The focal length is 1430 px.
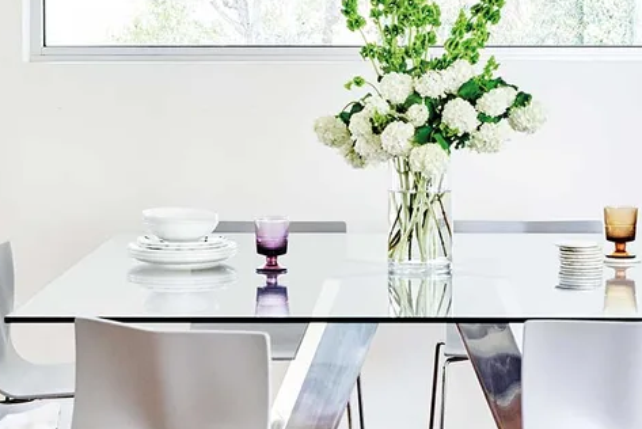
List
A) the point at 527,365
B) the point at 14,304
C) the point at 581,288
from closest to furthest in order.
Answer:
1. the point at 527,365
2. the point at 581,288
3. the point at 14,304

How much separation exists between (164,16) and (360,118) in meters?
1.71

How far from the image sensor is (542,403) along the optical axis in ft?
8.56

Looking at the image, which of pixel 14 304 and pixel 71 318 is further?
pixel 14 304

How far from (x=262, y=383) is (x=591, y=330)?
0.61 m

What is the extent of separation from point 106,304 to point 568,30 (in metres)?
2.33

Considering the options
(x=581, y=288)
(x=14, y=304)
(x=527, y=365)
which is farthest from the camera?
(x=14, y=304)

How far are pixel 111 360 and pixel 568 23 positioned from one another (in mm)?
2584

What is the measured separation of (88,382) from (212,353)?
0.28 metres

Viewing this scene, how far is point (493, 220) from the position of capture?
4.58 metres

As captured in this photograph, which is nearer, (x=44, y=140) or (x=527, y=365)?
(x=527, y=365)

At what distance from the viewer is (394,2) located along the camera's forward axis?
129 inches

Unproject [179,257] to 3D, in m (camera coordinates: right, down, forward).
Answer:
(-0.34, 0.10, 3.45)

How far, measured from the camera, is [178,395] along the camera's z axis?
8.41ft

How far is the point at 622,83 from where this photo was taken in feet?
15.3

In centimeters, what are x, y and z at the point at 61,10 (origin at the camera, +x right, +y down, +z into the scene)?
(-86, -67, 484)

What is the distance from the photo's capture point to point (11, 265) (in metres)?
4.09

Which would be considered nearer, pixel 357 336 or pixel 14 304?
pixel 357 336

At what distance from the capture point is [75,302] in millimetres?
2965

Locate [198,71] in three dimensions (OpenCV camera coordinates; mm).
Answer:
(-398, -467, 4745)

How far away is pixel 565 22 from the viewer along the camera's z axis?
186 inches

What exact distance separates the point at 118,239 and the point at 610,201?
1.65 metres

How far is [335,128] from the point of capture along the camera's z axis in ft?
11.1
